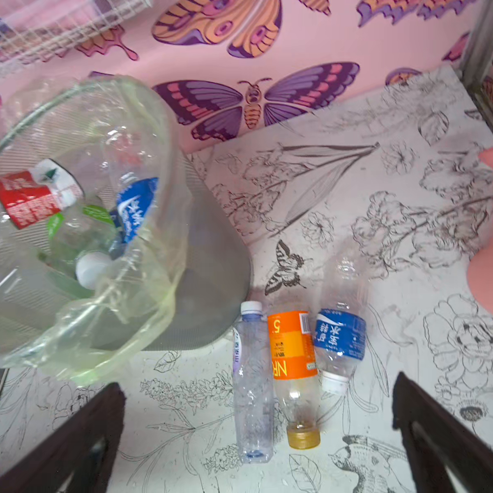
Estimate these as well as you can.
the red label at (x=28, y=199) horizontal side vs hand ... left
the Pocari Sweat bottle at (x=340, y=327) left-right offset from the jaws (centimeters; use signs: + is left) ... -9.9
gripper advance needed to reach the orange-label bottle at (x=291, y=346) (centimeters) ... 19.9
the Pocari Sweat bottle at (x=340, y=327) along-axis offset from the gripper tips (centimeters) ... 19.9
vertical error from the tool axis to the red label at (x=28, y=199), wrist view (centimeters; positive means up) ... 0.3
end effector lateral offset to the orange-label bottle at (x=291, y=346) (centimeters; use signs: + is left) ... -4.0
